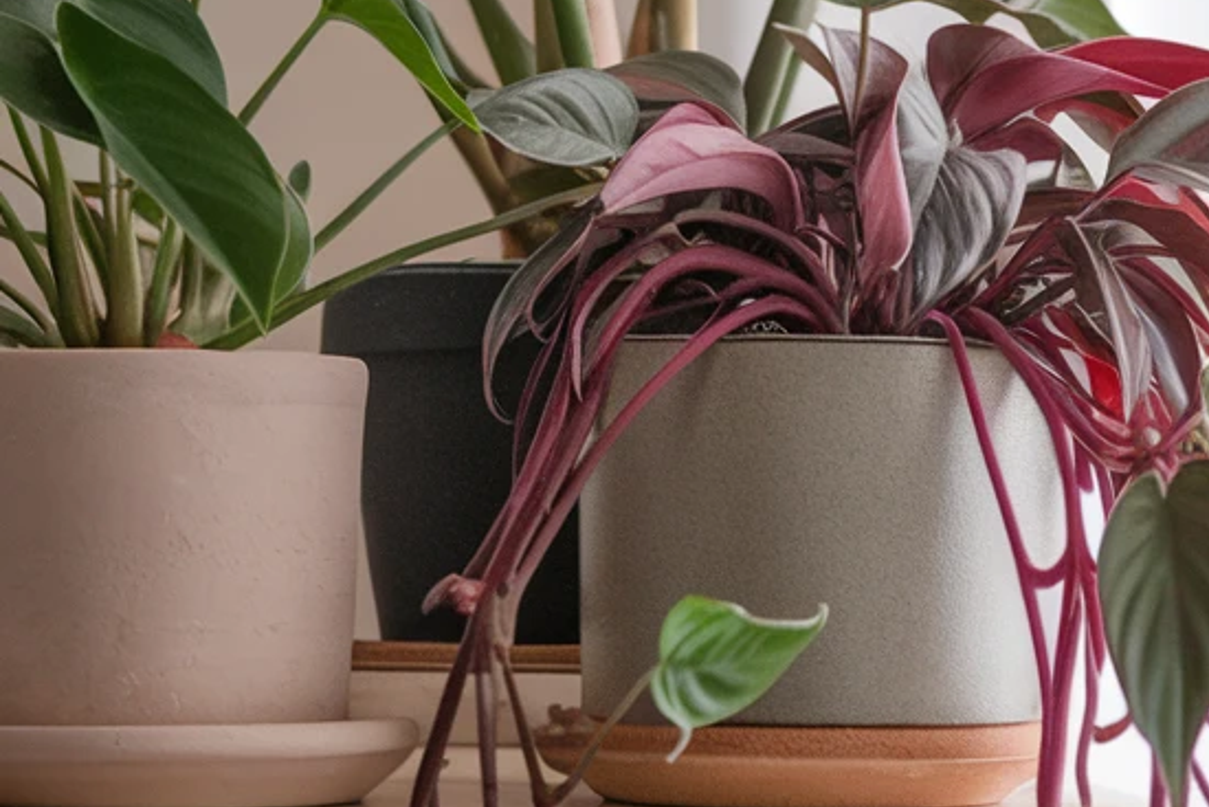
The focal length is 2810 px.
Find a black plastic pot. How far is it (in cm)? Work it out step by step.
Pixel: (440, 445)
Endpoints: (398, 269), (519, 643)
Size in the image = sqrt((519 - 398)**2 + (643 - 269)**2) = 393 px
Actual size ~ 15.3 cm
Depth = focal length * actual size / size in the image = 2810 * 15.3 / 393 = 109.4 cm
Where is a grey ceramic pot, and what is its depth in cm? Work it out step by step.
Pixel: (825, 533)
Endpoints: (625, 352), (1027, 764)
Size in the image = sqrt((1027 - 625)**2 + (764 - 352)**2) = 576 px
Actual size ~ 17.5 cm
Depth = focal length * actual size / size in the image = 2810 * 17.5 / 576 = 85.4 cm
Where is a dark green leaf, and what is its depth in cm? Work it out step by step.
Pixel: (1177, 601)
Endpoints: (1172, 797), (1190, 460)
Size in the image = sqrt((1190 - 1172)**2 + (797 - 460)**2) = 337 px
Actual size ~ 8.8 cm
Depth = focal length * actual size / size in the image = 2810 * 8.8 / 337 = 73.4 cm
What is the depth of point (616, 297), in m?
0.896
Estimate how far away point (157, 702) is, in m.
0.870
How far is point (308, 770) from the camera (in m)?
0.872
